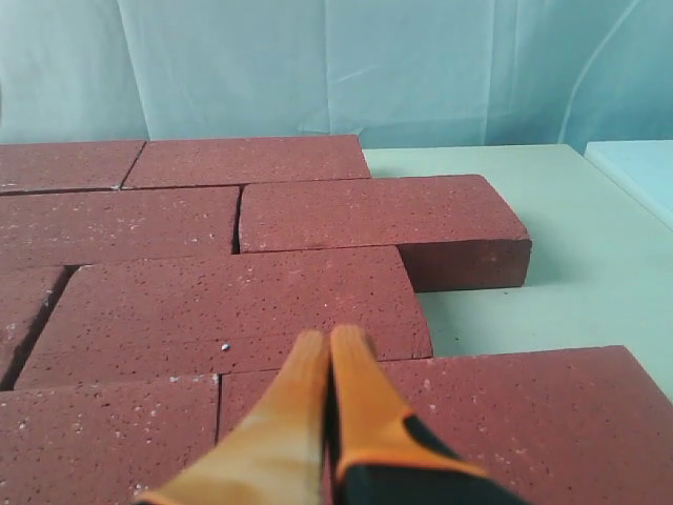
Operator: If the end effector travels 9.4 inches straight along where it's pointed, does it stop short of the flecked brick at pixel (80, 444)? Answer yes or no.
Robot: No.
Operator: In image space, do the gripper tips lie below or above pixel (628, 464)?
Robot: The gripper tips appear above pixel (628, 464) in the picture.
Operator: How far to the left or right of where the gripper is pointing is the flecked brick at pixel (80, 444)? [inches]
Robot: Roughly 4.8 inches left.
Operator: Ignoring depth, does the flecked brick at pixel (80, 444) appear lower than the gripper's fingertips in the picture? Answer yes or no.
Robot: Yes.
